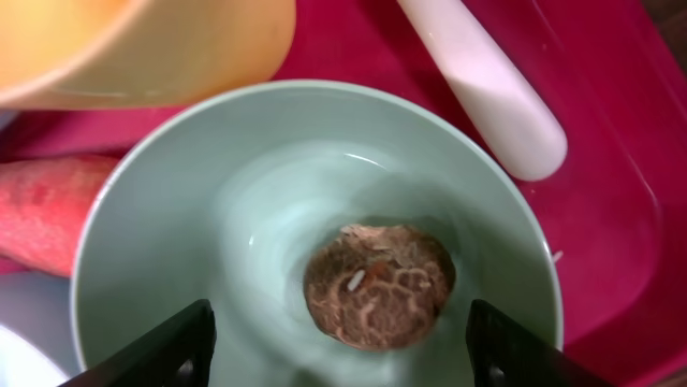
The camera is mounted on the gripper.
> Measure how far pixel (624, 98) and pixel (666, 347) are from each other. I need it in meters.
0.082
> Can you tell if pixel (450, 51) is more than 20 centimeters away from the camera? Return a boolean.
false
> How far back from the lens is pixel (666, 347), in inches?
4.4
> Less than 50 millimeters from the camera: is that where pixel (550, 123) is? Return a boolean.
false
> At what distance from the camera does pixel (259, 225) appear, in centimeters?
12.4
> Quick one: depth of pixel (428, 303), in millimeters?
106
